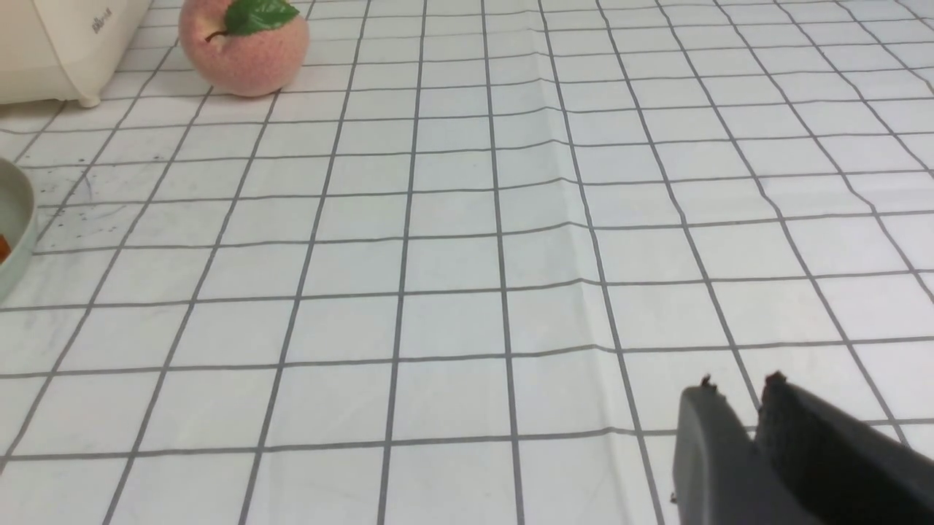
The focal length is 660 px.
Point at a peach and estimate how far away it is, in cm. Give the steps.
Location: (245, 47)
Endpoints: (183, 48), (307, 48)
Span in pixels = 307 − 183 = 124 px
Physical span ≈ 7.5 cm
Depth = focal length × physical span / span in pixels = 660 × 7.5 / 124 = 39.9 cm
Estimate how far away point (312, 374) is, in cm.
28.1
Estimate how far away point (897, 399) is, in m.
0.26
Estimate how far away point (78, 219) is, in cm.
36.0
